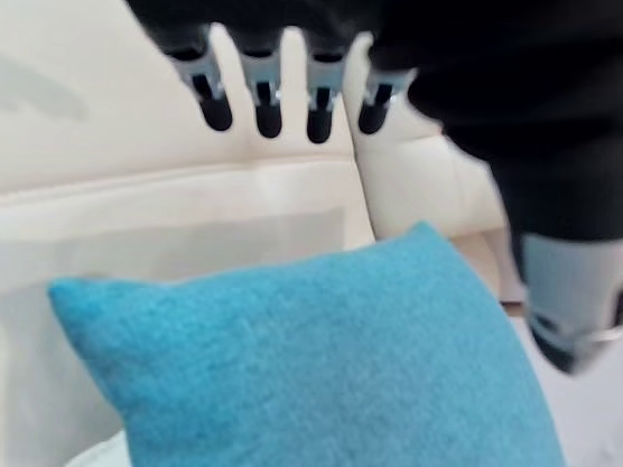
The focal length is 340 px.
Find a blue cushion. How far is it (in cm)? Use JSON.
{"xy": [316, 361], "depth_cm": 12.3}
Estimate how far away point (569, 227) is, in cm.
8.9
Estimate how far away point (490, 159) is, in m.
0.09
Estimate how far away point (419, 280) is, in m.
0.15
